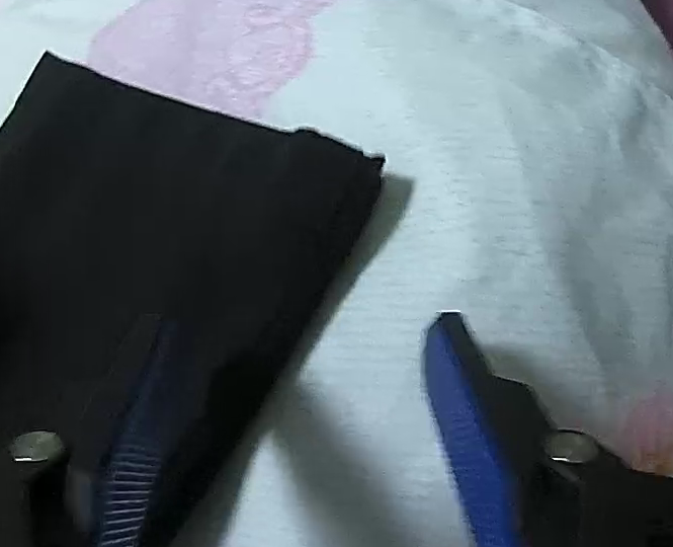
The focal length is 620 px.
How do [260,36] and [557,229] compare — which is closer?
[557,229]

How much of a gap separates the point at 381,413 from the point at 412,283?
0.107ft

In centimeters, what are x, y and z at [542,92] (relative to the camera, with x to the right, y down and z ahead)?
(6.0, -5.0, 16.6)

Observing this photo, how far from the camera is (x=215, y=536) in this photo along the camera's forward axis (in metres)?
0.14

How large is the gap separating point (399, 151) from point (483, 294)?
46 millimetres

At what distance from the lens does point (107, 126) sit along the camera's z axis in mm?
208

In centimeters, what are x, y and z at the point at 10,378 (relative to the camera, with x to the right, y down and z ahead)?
(-10.5, 3.8, 18.3)

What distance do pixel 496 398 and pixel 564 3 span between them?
5.85 inches

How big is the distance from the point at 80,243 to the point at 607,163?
164mm

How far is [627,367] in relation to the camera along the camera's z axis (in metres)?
0.15

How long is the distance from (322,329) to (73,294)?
3.36 inches

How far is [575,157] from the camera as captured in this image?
15.9cm

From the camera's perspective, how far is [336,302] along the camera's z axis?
0.16 m

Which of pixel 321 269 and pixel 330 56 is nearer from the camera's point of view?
pixel 321 269

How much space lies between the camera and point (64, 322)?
0.18 metres

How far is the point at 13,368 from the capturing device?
184mm

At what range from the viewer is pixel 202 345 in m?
0.16

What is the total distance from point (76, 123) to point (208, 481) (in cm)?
14.3

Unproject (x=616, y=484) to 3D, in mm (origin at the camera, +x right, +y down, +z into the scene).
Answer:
(38, 30, 76)

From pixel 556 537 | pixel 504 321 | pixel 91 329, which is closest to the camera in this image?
pixel 556 537

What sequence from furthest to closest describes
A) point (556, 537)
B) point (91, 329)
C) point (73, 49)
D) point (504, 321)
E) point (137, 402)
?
point (73, 49) → point (91, 329) → point (504, 321) → point (137, 402) → point (556, 537)

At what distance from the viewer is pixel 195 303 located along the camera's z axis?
6.44 inches
